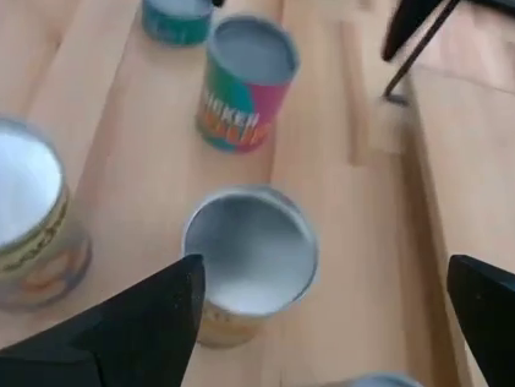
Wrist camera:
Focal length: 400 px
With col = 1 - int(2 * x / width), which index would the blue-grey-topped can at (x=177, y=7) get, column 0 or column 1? Column 1.
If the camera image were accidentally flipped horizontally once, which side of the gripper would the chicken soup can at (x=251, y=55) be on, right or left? Right.
